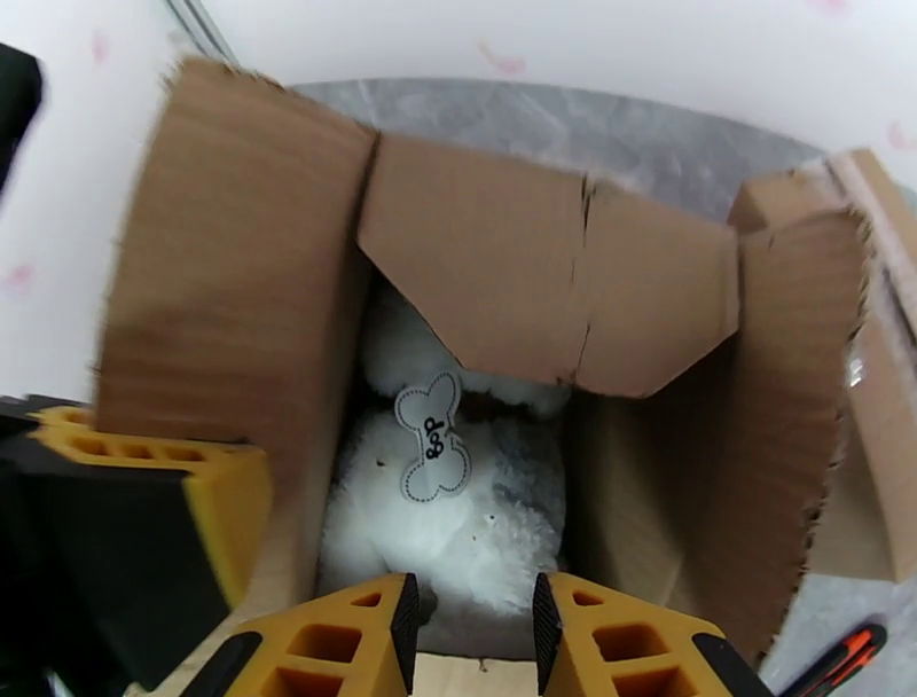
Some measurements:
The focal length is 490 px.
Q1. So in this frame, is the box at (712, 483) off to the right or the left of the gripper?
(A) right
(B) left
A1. (A)

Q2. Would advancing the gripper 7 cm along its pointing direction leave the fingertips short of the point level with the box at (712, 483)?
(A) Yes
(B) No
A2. (B)

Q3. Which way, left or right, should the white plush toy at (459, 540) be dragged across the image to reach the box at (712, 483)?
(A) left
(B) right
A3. (B)

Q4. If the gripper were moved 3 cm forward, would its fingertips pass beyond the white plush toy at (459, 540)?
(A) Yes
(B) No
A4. (B)

